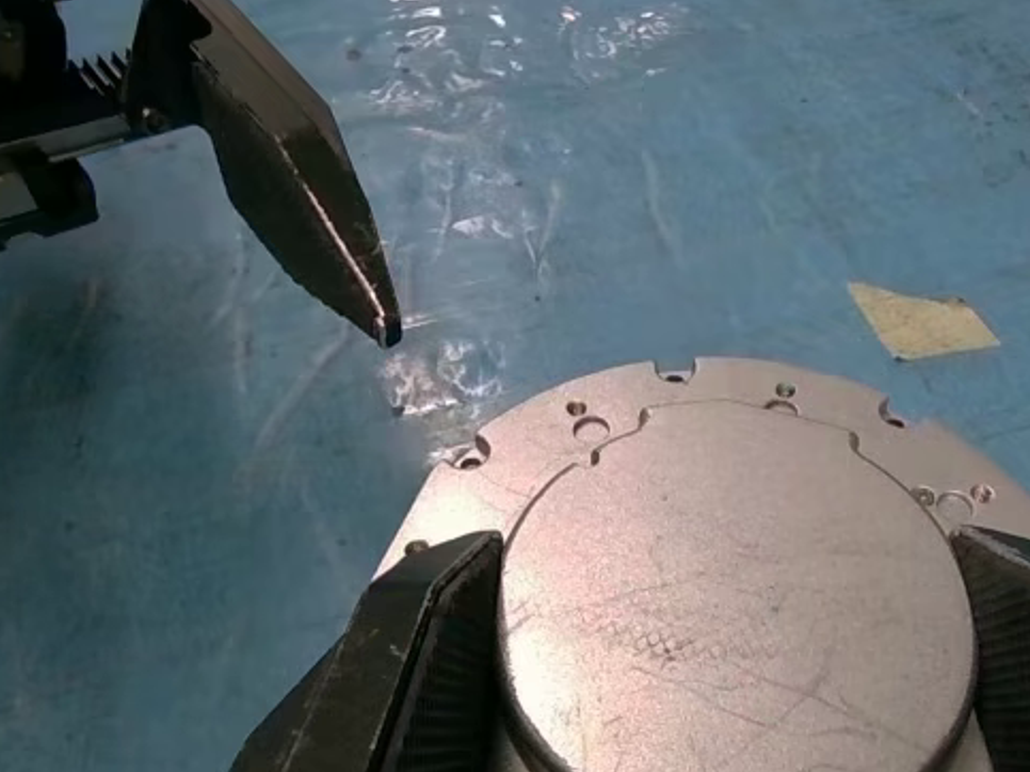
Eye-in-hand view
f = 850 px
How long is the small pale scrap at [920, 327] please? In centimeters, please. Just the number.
3
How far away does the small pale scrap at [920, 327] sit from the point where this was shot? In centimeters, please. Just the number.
19
